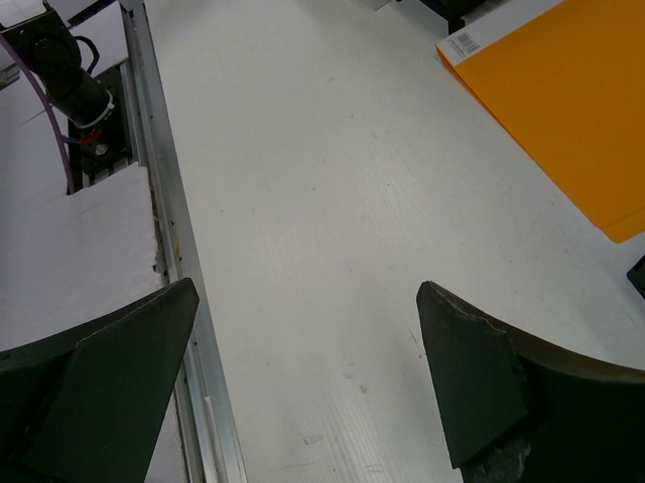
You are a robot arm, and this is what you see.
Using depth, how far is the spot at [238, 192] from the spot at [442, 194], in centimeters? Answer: Approximately 20.6 centimeters
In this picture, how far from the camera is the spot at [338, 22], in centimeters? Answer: Approximately 47.9 centimeters
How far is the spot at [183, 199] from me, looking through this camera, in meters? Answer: Approximately 0.438 meters
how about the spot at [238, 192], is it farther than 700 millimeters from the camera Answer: No
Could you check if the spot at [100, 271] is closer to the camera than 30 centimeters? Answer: No
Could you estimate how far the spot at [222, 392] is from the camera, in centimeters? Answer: Approximately 32.5 centimeters
